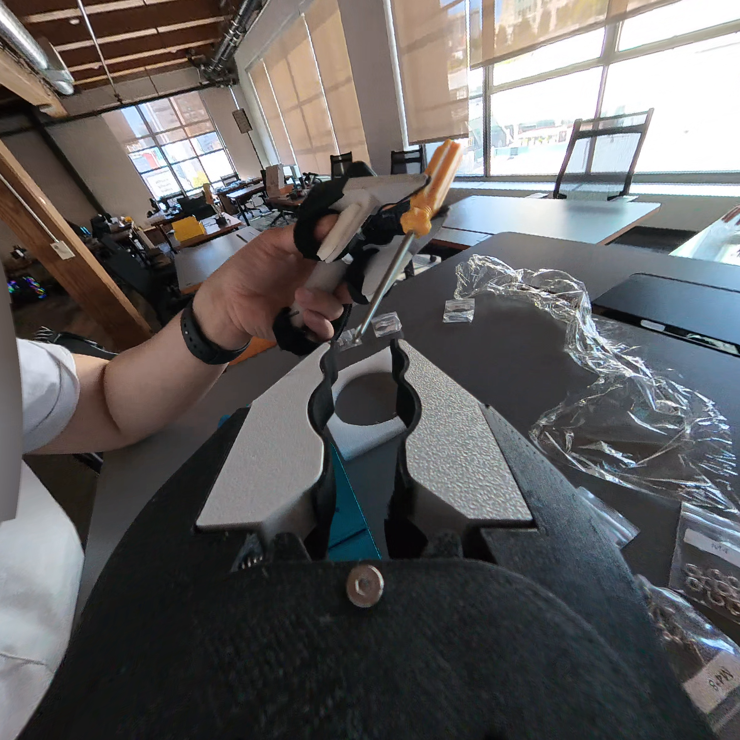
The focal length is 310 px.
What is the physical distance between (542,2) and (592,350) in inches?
158.23

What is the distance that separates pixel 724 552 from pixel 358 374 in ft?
1.03

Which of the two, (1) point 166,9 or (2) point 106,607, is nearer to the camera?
(2) point 106,607

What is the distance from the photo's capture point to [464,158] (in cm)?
404.9

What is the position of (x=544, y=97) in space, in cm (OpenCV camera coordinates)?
(168.6, -262.6, 299.4)

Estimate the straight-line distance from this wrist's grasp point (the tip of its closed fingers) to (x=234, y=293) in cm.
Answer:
15.1

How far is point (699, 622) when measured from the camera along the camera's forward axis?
160 mm

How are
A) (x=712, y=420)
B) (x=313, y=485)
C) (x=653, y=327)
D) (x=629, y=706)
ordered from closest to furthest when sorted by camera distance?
1. (x=629, y=706)
2. (x=313, y=485)
3. (x=712, y=420)
4. (x=653, y=327)

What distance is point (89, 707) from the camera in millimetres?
39

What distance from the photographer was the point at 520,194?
3.29 m

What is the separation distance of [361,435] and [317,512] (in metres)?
0.23

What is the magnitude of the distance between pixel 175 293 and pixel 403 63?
3939 mm

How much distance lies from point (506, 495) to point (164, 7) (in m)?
7.90

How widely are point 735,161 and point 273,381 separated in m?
3.65

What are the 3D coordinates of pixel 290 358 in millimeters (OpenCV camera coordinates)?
(-117, -17, 454)

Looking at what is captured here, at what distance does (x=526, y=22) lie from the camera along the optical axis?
9.031ft

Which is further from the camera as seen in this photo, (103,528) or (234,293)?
(103,528)

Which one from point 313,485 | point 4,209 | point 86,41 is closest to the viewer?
point 313,485

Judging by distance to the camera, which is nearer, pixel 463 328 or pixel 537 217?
pixel 463 328

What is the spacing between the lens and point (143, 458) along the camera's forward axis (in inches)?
14.39

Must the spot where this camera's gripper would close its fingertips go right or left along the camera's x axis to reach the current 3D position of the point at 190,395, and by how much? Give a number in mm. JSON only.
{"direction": "left", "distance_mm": 194}

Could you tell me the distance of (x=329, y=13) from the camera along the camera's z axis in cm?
433.5

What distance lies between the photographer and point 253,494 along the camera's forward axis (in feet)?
0.23

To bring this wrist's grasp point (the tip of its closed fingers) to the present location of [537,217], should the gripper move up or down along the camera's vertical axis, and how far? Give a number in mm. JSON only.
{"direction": "up", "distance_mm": 849}

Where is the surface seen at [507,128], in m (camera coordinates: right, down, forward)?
(1.509, -2.663, 3.418)

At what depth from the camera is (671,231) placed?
248.2 centimetres

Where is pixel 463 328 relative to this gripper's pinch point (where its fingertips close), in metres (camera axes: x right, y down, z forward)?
(0.124, -0.042, 0.256)
